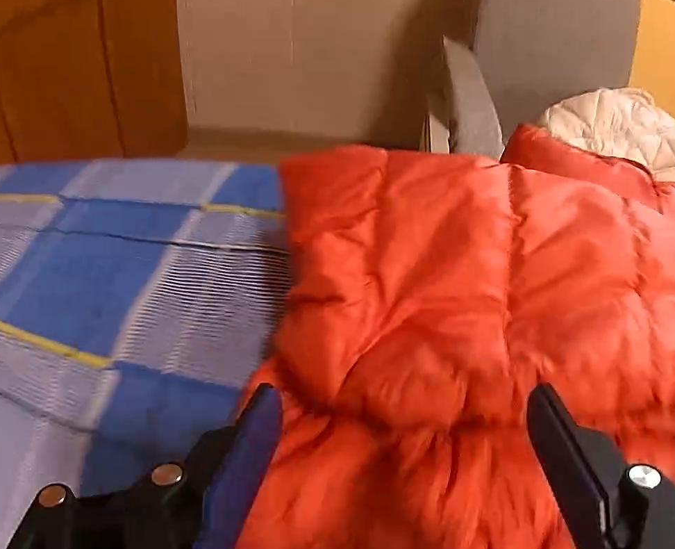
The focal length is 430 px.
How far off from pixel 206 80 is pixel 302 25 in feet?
1.300

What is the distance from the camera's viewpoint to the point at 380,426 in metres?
0.168

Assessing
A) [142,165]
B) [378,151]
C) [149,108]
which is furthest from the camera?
[149,108]

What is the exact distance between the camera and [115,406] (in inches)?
8.11

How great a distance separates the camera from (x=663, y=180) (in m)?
0.656

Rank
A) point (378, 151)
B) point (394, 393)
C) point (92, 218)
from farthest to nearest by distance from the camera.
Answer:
point (92, 218)
point (378, 151)
point (394, 393)

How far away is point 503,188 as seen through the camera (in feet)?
0.677

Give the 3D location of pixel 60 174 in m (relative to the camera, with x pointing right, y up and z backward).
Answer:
(-0.305, 0.108, -0.385)

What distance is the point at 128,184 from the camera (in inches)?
14.26

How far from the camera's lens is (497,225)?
19.2 cm

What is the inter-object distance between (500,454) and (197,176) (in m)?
0.329

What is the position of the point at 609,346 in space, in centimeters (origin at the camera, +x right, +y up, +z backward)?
(11.0, -2.9, -14.7)

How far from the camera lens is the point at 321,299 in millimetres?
189

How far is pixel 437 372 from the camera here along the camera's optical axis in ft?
0.523

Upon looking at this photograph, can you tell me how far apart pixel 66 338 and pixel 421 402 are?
22.5cm

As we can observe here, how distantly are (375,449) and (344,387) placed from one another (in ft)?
0.095

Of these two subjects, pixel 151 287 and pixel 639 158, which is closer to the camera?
pixel 151 287

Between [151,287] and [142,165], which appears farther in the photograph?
[142,165]

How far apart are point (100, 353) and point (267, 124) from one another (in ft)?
4.305

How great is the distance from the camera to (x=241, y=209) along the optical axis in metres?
0.330

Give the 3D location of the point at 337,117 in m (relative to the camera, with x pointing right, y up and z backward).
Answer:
(-0.012, 0.513, -1.344)

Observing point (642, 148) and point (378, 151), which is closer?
point (378, 151)

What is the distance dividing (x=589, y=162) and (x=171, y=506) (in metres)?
0.343
